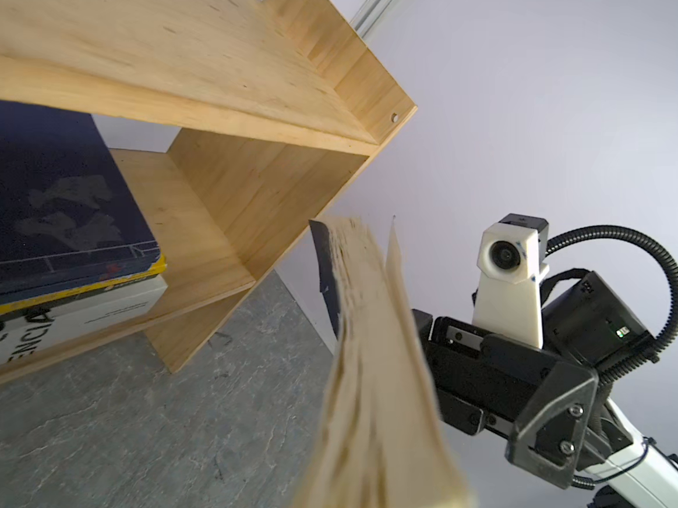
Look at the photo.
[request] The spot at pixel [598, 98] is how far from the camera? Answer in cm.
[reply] 65.1 centimeters.
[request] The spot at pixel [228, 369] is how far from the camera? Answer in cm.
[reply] 65.5 centimeters.
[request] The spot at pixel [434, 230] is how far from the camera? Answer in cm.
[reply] 80.8 centimeters.
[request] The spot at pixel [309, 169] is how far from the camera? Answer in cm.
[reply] 43.6 centimeters.
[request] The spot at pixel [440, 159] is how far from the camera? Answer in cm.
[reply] 78.5 centimeters.
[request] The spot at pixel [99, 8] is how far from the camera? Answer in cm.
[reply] 17.6 centimeters.
